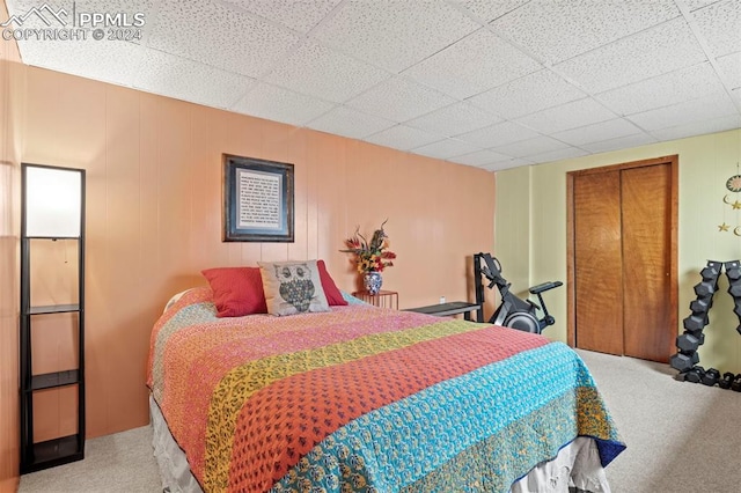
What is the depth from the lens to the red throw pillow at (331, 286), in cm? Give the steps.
Edge pixels: (317, 260), (343, 305)
Physical size across the line of sight ≈ 43.2 cm
Apparent size = √((343 − 317)² + (305 − 260)²) = 52 px
Focal length ≈ 370 px
Distance = focal length × physical size ÷ apparent size = 370 × 43.2 ÷ 52 = 307.4 cm
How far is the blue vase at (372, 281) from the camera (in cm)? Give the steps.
Edge pixels: (372, 271), (372, 294)
Physical size across the line of sight ≈ 23.9 cm
Apparent size = 294 − 271 = 23 px
Distance = focal length × physical size ÷ apparent size = 370 × 23.9 ÷ 23 = 384.5 cm
